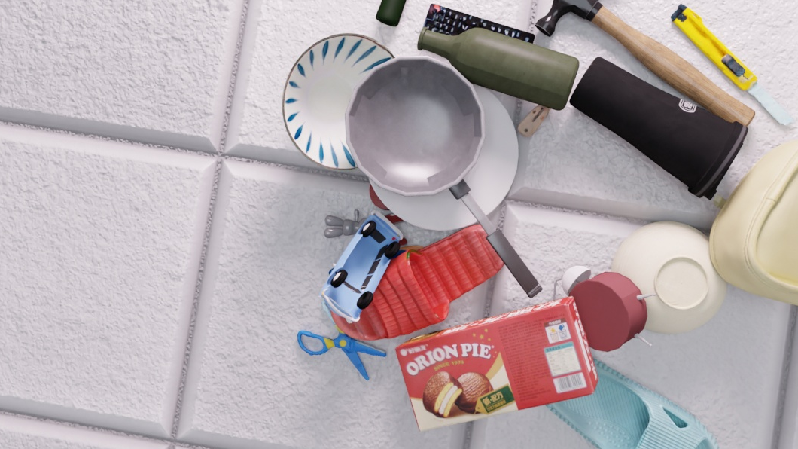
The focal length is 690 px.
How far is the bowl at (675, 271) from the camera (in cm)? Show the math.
Edges: (642, 226), (701, 325)
Actual size across the line of sight ≈ 14.8 cm
Apparent size = √((701 - 642)² + (325 - 226)²) = 115 px
Distance = focal length · actual size / apparent size = 690 · 14.8 / 115 = 88.8 cm
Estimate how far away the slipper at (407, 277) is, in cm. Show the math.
Edges: (352, 337), (480, 225)
Actual size across the line of sight ≈ 22.3 cm
Apparent size = √((480 - 352)² + (337 - 225)²) = 170 px
Distance = focal length · actual size / apparent size = 690 · 22.3 / 170 = 90.5 cm
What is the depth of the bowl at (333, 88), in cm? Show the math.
Edges: (359, 34), (315, 163)
Actual size across the line of sight ≈ 17.8 cm
Apparent size = √((359 - 315)² + (163 - 34)²) = 136 px
Distance = focal length · actual size / apparent size = 690 · 17.8 / 136 = 90.3 cm
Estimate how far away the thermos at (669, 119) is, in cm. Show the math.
Edges: (574, 88), (730, 166)
Actual size across the line of sight ≈ 22.3 cm
Apparent size = √((730 - 574)² + (166 - 88)²) = 174 px
Distance = focal length · actual size / apparent size = 690 · 22.3 / 174 = 88.4 cm
